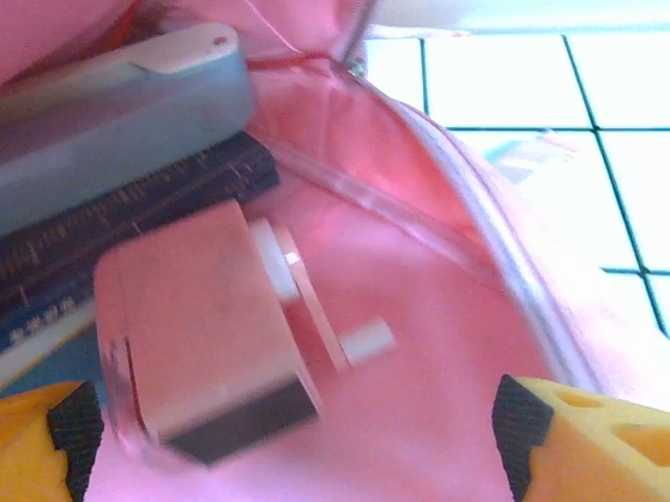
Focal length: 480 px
Question: Does dragging the dark book at 179,198 rightward take it away from the middle of the image?
Answer: No.

Question: Pulling the dark book at 179,198 to centre it in the picture: is the leading edge its right or left side?
Answer: Right.

